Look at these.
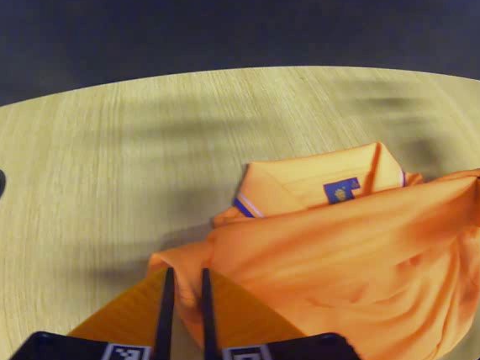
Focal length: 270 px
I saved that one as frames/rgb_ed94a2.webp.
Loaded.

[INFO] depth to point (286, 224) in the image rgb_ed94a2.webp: 197 mm.
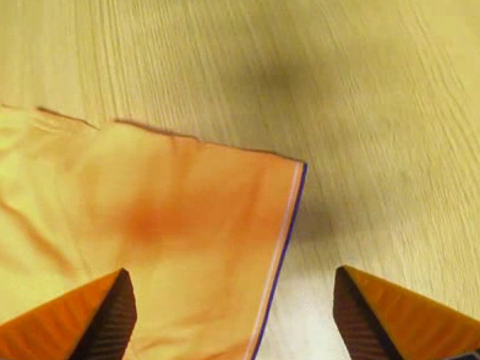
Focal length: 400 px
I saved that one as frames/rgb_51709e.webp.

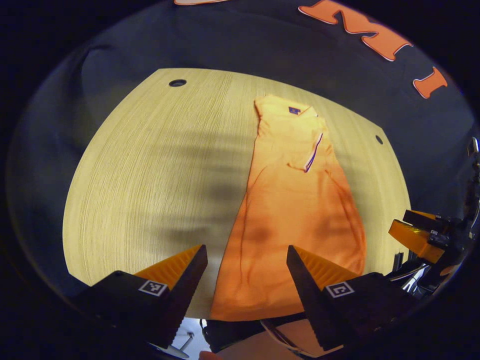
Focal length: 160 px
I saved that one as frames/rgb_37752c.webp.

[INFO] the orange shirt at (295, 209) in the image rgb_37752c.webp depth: 267 mm.
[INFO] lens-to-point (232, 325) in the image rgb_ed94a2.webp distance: 91 mm.
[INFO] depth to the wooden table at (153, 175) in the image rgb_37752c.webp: 263 mm.
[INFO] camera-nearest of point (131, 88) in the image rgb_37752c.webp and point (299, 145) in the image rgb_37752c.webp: Point (299, 145) in the image rgb_37752c.webp.
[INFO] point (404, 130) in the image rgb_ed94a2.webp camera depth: 280 mm.
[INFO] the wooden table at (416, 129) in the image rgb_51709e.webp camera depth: 211 mm.
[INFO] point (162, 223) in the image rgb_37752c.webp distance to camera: 230 mm.
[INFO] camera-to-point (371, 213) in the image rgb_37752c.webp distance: 306 mm.
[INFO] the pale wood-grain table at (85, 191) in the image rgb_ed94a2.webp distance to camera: 211 mm.
